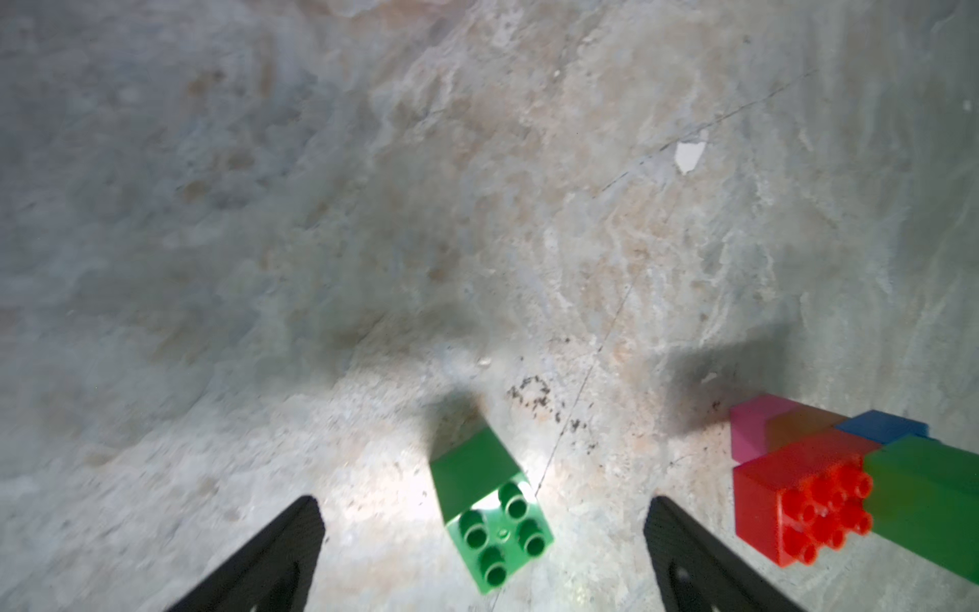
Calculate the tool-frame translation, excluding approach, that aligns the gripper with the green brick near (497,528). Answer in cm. 0.5 right, 3.0 down
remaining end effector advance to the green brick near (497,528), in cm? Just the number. 1.4
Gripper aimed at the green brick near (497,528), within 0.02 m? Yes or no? No.
